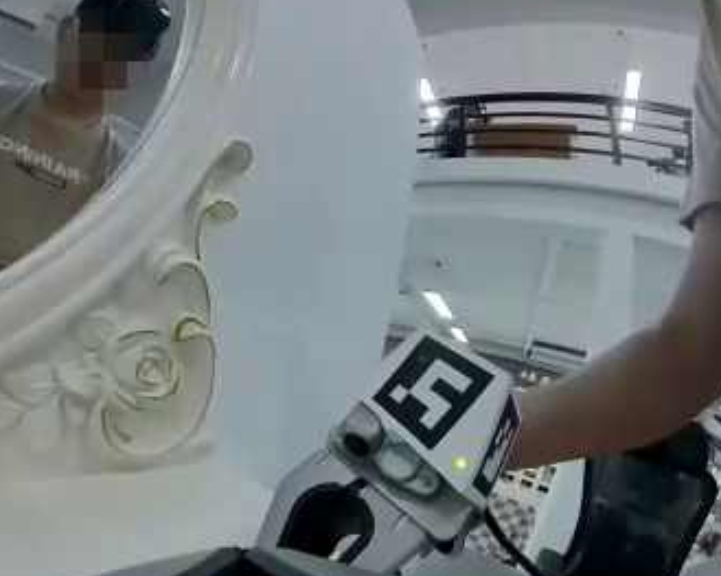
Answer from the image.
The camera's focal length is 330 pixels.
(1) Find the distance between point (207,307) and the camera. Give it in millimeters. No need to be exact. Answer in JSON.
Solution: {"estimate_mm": 288}
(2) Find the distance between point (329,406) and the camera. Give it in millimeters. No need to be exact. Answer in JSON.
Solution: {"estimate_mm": 593}
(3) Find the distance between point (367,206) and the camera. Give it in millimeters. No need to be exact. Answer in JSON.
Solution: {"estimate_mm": 669}
